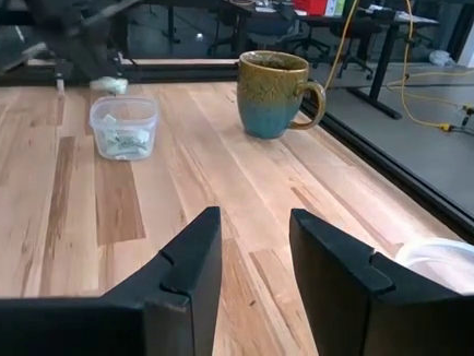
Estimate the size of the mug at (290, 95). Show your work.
Actual size ~ 12.2 cm
Endpoints: (237, 95), (324, 95)
Apparent size = 324 - 237 = 87 px
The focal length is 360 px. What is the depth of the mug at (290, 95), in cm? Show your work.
Distance = focal length * actual size / apparent size = 360 * 12.2 / 87 = 50.5 cm
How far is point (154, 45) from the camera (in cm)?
360.3
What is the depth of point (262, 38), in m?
2.852
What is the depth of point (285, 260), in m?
0.326
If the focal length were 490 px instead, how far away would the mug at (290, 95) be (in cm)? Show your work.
Distance = focal length * actual size / apparent size = 490 * 12.2 / 87 = 68.7 cm
